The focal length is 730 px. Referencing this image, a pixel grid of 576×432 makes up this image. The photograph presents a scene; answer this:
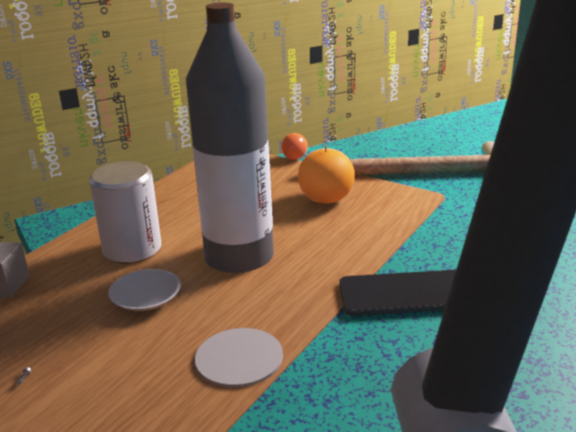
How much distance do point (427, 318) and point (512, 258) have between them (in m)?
0.395

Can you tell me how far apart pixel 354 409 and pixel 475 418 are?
231 millimetres

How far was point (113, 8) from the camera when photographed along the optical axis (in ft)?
4.038

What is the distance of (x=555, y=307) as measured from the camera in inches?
31.68

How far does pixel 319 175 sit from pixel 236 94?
247mm

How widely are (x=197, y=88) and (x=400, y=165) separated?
16.49 inches

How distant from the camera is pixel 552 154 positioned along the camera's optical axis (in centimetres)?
38.2

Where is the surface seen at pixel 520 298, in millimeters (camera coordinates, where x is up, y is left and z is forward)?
(-49, -138, 424)

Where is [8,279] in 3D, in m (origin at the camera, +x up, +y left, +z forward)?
(-0.073, 0.321, 0.852)

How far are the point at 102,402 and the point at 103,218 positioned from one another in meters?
0.262

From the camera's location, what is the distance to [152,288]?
0.859 m

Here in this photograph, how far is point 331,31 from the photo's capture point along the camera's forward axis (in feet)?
4.761

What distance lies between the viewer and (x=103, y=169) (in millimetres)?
904

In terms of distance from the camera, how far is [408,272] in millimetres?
862

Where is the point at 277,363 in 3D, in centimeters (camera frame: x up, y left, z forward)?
(-14.8, 1.0, 73.2)

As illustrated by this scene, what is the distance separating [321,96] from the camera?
1.503 m

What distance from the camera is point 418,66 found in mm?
1594
